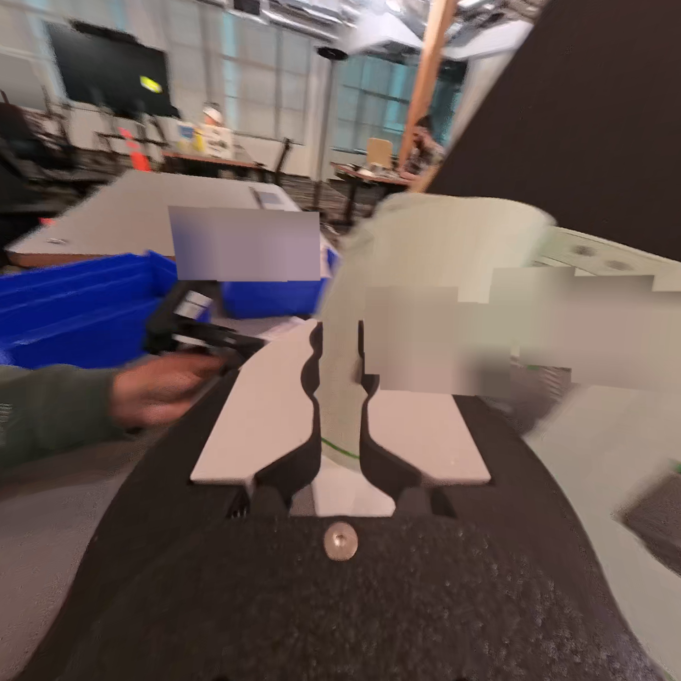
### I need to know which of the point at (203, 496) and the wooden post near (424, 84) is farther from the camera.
The wooden post near (424, 84).

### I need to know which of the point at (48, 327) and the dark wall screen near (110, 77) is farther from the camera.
The dark wall screen near (110, 77).

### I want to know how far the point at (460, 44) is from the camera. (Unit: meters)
4.302 m.

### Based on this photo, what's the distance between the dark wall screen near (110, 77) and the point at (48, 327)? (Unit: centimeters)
563.5 cm.

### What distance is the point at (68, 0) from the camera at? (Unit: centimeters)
416.8 cm.

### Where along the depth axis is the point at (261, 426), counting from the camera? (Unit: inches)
3.0 in.

